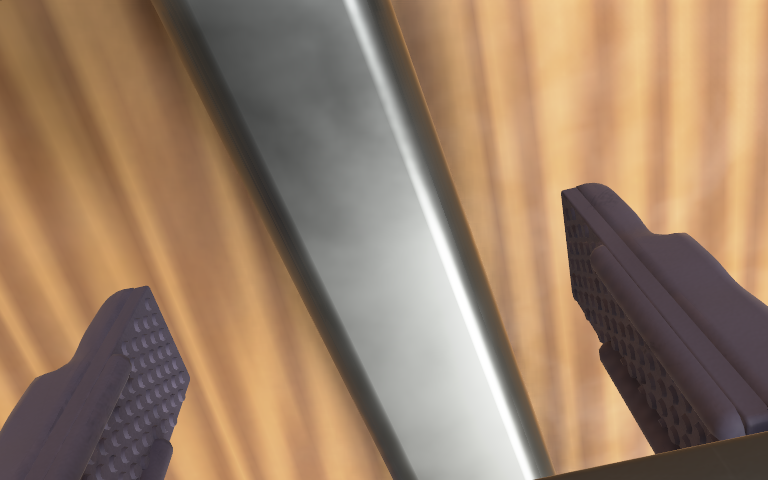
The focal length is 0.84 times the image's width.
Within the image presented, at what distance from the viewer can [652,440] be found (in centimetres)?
10.8

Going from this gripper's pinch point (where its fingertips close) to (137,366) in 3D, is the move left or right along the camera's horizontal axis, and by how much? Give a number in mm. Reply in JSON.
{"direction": "left", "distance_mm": 46}

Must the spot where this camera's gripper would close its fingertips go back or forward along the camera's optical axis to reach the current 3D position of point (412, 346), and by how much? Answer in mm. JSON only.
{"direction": "forward", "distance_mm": 24}

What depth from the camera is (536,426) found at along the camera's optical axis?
0.20 metres

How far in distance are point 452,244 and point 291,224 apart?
1.61 inches

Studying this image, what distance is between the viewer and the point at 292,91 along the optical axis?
0.479ft

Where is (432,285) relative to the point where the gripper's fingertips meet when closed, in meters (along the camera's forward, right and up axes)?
(0.016, 0.017, 0.000)

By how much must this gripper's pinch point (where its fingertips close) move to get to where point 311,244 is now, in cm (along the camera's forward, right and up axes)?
(1.0, -1.4, 1.0)

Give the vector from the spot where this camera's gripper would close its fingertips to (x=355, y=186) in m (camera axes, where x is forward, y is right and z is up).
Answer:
(0.004, -0.003, 0.024)

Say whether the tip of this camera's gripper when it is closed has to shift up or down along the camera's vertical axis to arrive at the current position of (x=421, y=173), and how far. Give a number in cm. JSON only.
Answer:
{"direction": "up", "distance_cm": 2.7}

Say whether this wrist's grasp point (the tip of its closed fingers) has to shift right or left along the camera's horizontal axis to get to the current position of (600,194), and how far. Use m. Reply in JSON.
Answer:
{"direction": "right", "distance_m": 0.050}

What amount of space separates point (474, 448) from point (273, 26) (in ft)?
0.43

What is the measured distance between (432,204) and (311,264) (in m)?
0.03

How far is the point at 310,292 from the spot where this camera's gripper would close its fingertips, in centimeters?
2.3

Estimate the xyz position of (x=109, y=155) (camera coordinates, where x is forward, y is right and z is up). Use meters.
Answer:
(0.201, -0.085, 0.026)

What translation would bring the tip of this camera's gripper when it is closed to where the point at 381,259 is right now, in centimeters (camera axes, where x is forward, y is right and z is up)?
(1.2, 0.4, 0.7)

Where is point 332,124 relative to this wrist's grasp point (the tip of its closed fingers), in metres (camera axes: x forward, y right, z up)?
(-0.003, -0.007, 0.038)

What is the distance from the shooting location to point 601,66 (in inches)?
7.77

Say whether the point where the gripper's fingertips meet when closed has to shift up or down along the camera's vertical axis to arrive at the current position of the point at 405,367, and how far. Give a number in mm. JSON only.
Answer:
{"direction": "down", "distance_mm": 24}

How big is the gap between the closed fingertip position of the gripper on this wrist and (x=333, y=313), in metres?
0.02
